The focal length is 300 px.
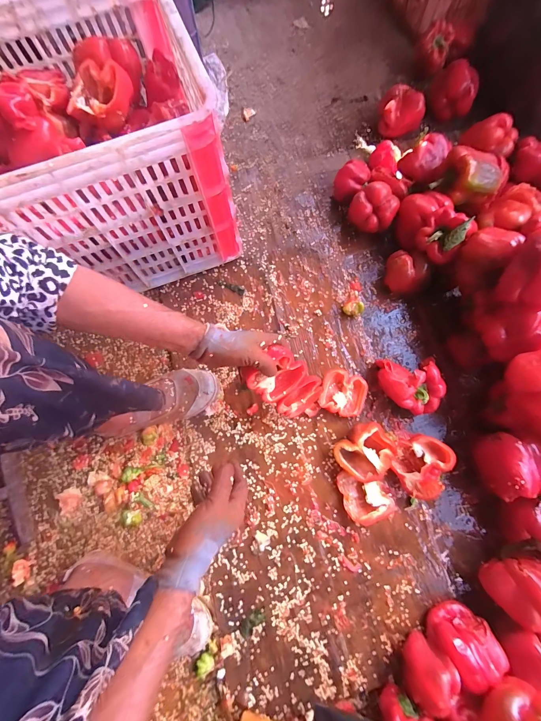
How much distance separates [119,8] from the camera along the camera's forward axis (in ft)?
1.57

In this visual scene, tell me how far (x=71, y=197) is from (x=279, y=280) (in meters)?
0.37

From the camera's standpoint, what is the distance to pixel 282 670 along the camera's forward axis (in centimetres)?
47.4

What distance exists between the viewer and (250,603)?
1.621ft

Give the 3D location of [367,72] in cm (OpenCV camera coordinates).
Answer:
(29.1, -86.2, 90.2)

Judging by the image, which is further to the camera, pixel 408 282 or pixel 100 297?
pixel 408 282

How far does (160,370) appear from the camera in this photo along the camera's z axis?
60.9 cm

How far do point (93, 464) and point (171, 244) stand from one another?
42.6 cm

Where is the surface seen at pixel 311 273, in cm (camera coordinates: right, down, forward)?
(8.9, -18.7, 64.7)

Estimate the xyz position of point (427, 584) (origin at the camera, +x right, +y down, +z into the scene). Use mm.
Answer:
(262, 374, 504)

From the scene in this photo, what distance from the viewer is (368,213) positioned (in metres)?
0.61

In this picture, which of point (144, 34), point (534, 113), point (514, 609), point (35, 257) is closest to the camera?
point (35, 257)

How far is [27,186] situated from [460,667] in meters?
0.84

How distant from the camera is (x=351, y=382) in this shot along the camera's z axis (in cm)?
55.8

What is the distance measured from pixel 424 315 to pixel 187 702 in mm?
831

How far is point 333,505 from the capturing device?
531 millimetres

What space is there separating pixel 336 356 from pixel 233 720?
0.60 m

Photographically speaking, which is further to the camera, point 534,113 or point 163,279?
point 534,113

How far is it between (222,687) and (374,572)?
0.30m

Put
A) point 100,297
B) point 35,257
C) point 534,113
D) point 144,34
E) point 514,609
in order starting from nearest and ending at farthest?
1. point 35,257
2. point 100,297
3. point 514,609
4. point 144,34
5. point 534,113

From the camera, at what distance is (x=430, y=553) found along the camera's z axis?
20.28 inches

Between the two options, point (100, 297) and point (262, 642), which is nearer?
point (100, 297)

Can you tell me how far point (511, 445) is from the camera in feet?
1.54
